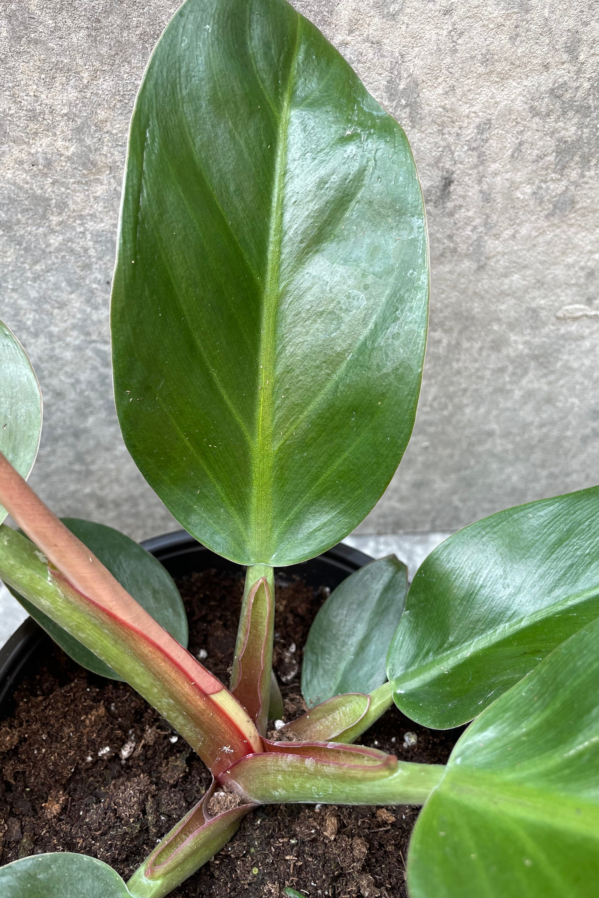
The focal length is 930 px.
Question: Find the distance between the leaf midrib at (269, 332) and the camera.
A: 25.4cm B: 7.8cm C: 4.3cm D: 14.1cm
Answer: A

